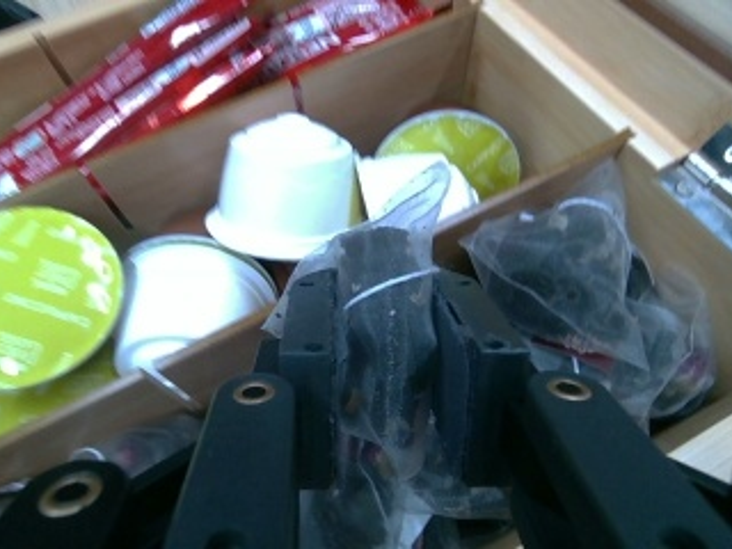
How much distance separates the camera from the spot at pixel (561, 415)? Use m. 0.065 m
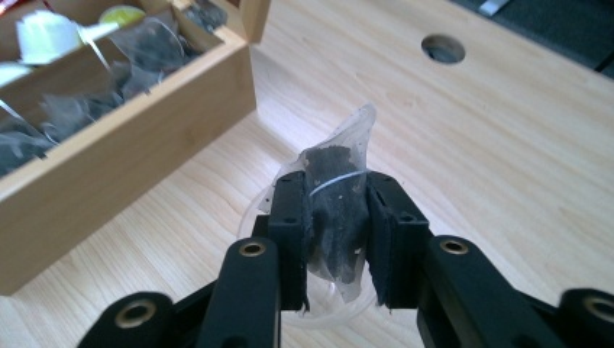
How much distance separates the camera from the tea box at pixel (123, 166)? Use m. 0.216 m
